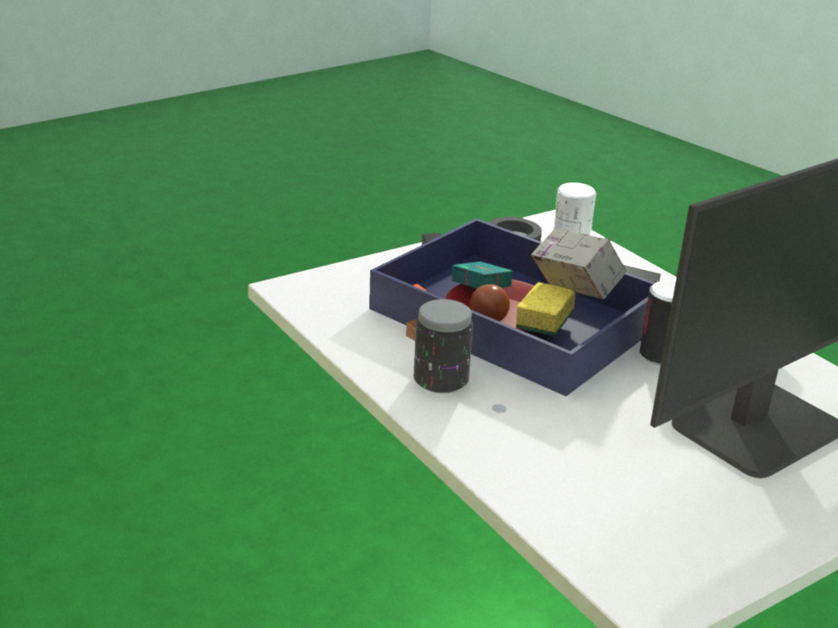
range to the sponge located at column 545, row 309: 1.7 meters
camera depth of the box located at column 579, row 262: 1.7 meters
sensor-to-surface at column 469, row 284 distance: 1.9 meters
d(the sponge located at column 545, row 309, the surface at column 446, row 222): 2.5 meters
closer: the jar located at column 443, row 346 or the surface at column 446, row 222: the jar located at column 443, row 346
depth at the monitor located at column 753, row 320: 1.4 meters
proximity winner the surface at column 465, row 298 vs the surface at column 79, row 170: the surface at column 465, row 298
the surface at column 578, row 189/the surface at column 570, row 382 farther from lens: the surface at column 578, row 189
